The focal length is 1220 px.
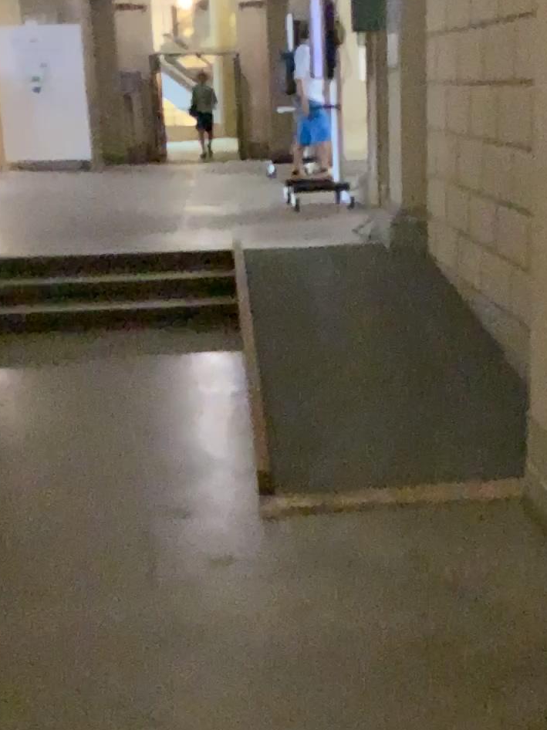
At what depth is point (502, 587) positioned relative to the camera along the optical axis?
11.8 feet

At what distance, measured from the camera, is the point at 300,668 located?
3157 millimetres

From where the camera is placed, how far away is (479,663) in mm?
3137

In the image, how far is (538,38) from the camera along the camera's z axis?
154 inches

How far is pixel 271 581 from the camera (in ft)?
12.3

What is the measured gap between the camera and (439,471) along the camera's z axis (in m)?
4.67

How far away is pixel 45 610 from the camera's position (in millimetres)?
3601
